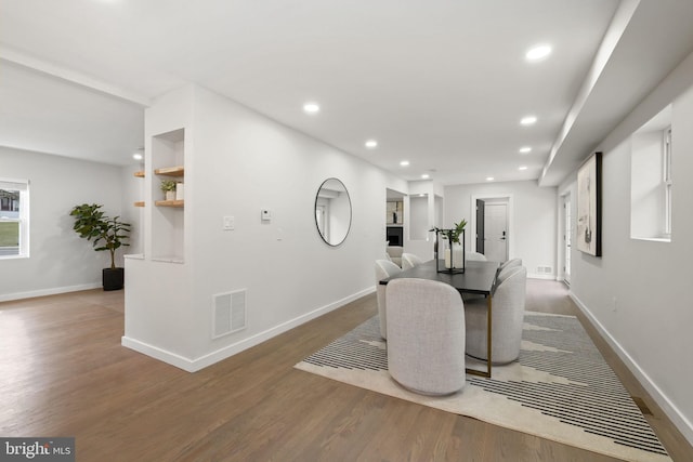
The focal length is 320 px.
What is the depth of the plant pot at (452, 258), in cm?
330.7
